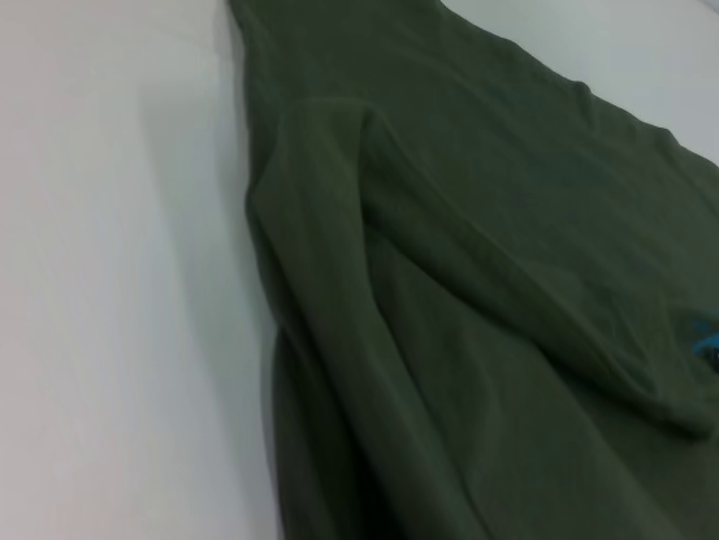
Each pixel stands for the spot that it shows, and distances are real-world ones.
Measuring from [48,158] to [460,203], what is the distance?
0.181m

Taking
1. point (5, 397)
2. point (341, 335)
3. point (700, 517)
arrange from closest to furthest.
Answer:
point (5, 397) → point (341, 335) → point (700, 517)

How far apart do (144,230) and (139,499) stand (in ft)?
0.275

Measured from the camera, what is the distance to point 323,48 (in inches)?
14.41

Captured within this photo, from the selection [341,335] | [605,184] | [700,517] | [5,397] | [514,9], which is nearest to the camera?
[5,397]

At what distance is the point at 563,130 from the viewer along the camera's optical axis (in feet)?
1.549

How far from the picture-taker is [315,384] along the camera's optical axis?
230mm

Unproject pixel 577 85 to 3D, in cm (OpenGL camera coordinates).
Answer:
(14.3, 12.1, -52.4)

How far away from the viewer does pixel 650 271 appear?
0.417 metres

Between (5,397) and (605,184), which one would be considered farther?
(605,184)

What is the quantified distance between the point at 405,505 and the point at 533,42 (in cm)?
41.4

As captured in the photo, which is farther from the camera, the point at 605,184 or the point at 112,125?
the point at 605,184

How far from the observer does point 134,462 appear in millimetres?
185

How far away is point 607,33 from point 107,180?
0.544 meters

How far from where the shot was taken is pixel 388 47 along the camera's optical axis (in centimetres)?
40.4

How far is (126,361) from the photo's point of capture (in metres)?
0.202

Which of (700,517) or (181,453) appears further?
(700,517)

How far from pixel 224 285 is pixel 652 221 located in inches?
12.15

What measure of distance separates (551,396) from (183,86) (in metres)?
0.176

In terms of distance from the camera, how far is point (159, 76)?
0.934ft

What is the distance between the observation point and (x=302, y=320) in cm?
24.2

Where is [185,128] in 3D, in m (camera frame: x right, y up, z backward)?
(-0.060, 0.049, -0.275)

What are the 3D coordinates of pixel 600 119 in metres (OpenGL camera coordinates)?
(0.155, 0.097, -0.517)
